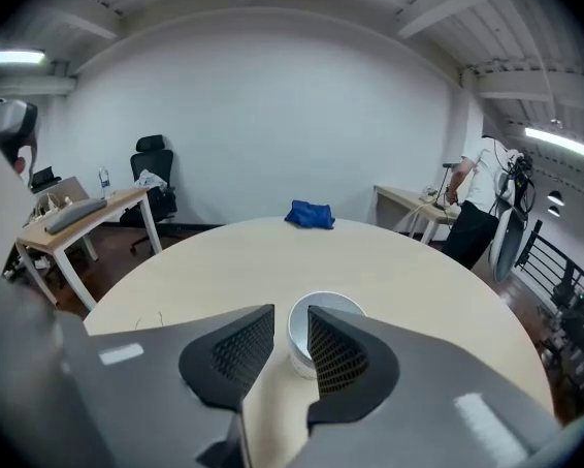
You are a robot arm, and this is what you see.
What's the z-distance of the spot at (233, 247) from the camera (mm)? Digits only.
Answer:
378
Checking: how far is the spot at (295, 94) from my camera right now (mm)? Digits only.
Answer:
1225
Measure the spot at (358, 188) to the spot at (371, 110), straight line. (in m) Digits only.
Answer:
0.905
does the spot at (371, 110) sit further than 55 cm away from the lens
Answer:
yes
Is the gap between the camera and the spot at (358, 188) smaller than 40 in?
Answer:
no
